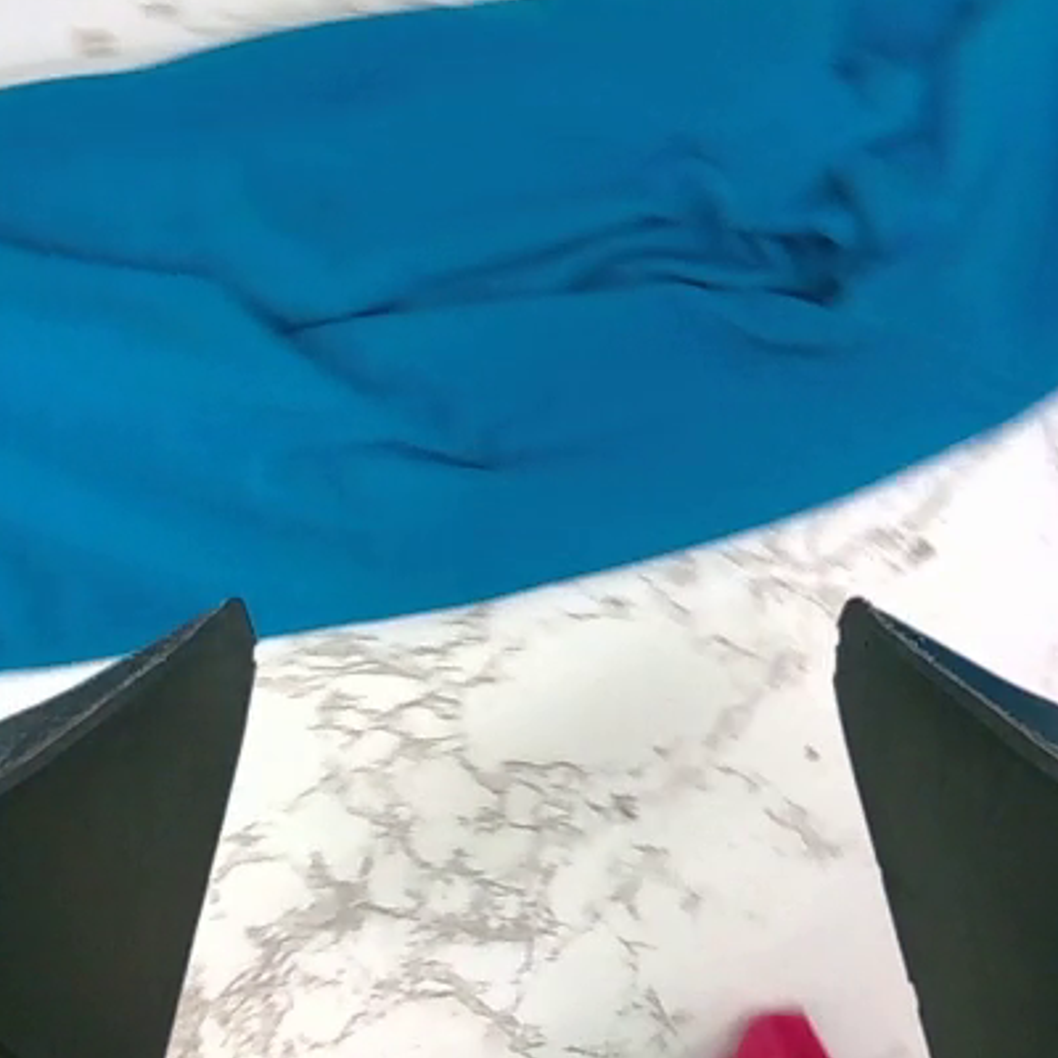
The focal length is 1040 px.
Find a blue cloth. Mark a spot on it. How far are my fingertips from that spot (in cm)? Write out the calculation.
Where the fingertips would meet: pixel (539, 634), depth ≈ 14.9 cm
Blue cloth: pixel (432, 308), depth ≈ 37.3 cm
Ahead = object depth − fingertip depth = 37.3 − 14.9 = 22.4 cm
Right of the fingertips ≈ -4.1 cm
Down from the fingertips ≈ -8.6 cm
Total distance = √(ahead² + right² + down²) = √(22.4² + (-4.1)² + (-8.6)²) = 24.3 cm
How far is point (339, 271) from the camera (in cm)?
36.4
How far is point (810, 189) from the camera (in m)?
0.391
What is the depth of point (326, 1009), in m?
0.382
